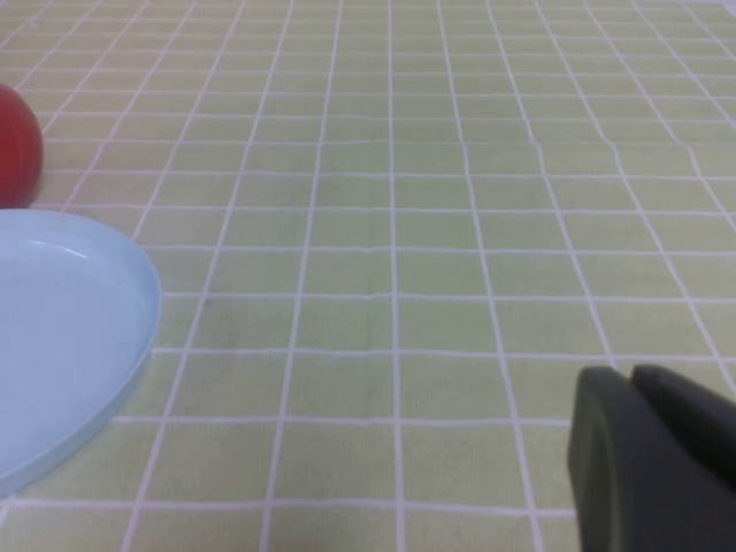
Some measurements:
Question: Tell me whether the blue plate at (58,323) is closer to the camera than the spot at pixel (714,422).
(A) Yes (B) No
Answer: B

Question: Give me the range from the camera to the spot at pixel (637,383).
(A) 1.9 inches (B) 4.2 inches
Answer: B

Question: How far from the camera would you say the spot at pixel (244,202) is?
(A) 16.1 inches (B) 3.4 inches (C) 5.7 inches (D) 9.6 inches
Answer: A

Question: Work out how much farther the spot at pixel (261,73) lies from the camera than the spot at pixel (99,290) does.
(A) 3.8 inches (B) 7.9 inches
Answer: B

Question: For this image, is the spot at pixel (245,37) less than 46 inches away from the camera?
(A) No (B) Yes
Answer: B

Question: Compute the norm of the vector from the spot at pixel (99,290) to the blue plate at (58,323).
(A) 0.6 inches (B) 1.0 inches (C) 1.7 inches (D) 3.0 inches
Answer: B

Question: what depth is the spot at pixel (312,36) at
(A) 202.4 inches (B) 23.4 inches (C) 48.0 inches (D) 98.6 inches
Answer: B

